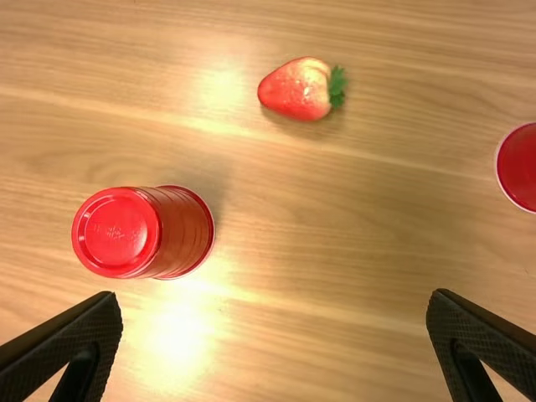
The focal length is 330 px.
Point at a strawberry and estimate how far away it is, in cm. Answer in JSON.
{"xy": [304, 88], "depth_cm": 29.8}
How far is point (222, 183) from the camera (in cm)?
33.8
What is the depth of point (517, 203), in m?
0.333
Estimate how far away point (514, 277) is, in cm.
32.8
